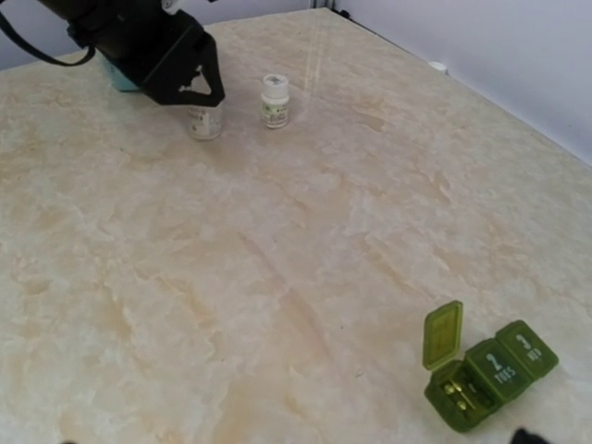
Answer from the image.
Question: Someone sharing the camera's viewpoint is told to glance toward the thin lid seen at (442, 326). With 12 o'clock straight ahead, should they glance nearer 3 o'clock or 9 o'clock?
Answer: 3 o'clock

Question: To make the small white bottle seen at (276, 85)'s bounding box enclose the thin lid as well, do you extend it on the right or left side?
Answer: Right

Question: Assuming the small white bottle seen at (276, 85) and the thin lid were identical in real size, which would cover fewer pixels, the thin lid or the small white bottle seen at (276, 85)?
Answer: The small white bottle

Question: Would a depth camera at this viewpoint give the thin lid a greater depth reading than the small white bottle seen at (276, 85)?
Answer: No

